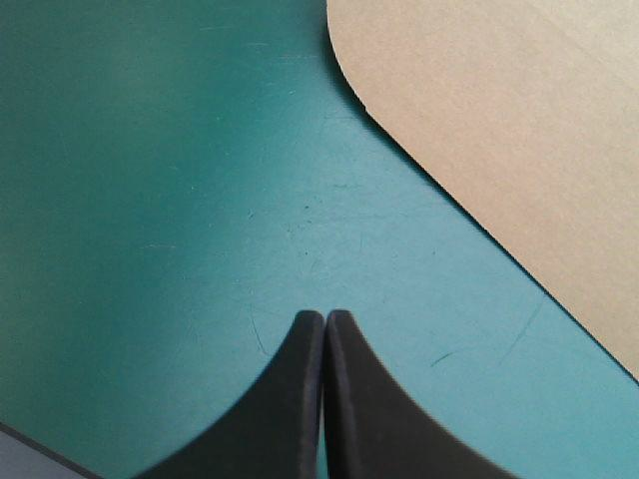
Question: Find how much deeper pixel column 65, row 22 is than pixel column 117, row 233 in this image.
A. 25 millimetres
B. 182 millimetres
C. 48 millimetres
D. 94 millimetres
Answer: C.

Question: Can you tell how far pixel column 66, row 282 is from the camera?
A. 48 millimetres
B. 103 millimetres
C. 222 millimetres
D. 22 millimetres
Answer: C.

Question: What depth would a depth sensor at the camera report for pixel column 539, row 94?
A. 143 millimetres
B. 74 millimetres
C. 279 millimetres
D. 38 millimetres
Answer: C.

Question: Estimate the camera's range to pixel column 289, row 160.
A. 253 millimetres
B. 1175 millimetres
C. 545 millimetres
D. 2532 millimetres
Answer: A.

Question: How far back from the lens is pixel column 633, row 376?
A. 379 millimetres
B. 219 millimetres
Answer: B.

